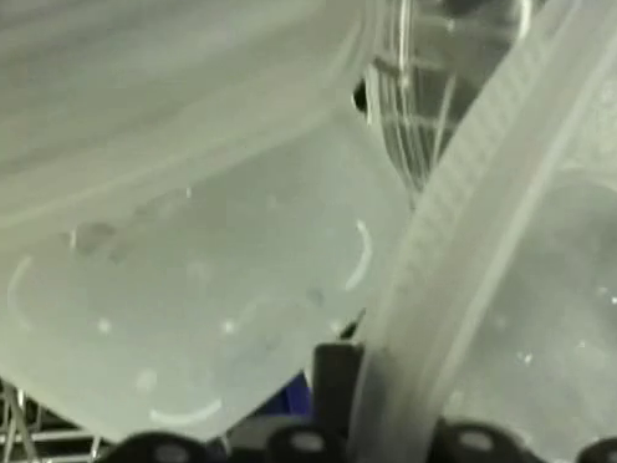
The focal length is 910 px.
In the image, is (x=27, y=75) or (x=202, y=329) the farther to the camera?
(x=202, y=329)

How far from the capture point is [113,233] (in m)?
0.267

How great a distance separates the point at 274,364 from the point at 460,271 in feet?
0.615

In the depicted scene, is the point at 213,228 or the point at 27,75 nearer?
the point at 27,75

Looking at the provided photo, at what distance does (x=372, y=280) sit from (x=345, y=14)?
0.101m

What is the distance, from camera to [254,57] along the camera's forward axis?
24.3cm

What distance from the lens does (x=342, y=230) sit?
0.305 m

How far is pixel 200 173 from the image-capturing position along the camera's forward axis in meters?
0.257

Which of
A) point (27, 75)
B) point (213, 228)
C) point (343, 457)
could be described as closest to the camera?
point (343, 457)

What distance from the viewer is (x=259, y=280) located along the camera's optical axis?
299 mm

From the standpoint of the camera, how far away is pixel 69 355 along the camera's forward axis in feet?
0.934

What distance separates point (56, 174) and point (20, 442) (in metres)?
0.239

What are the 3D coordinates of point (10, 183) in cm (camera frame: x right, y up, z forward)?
(-7.7, 1.3, 23.2)

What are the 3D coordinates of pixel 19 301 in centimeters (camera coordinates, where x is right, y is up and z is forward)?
(-8.7, -2.1, 26.7)

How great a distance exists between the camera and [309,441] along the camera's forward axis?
0.416 ft

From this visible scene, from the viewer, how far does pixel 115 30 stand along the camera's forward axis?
0.208 m

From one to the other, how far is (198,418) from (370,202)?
3.76 inches

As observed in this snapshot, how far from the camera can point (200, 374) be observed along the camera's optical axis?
0.308 m

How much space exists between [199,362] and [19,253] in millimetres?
77

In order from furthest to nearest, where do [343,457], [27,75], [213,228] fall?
[213,228] → [27,75] → [343,457]

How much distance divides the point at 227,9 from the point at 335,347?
0.099 metres

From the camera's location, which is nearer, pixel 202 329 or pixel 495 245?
pixel 495 245

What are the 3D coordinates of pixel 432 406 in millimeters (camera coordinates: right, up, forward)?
(18, -25, 133)
